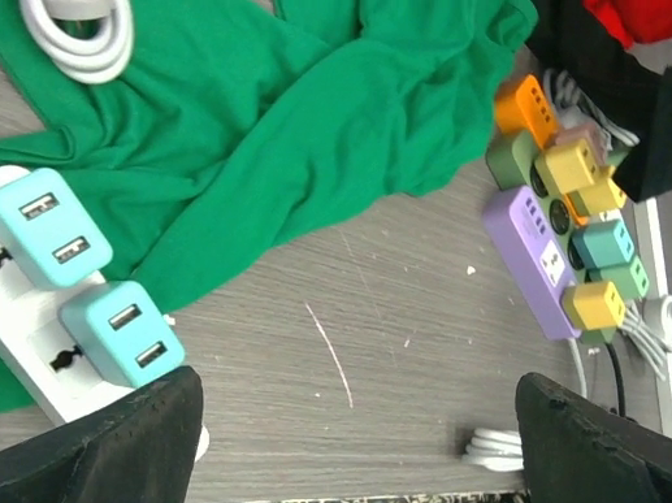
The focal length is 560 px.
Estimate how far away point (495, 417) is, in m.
0.50
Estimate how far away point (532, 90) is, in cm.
53.4
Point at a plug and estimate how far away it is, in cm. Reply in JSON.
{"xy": [35, 217], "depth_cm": 19.6}
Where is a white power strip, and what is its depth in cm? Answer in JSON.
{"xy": [12, 309], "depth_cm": 22.9}
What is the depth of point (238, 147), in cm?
32.5
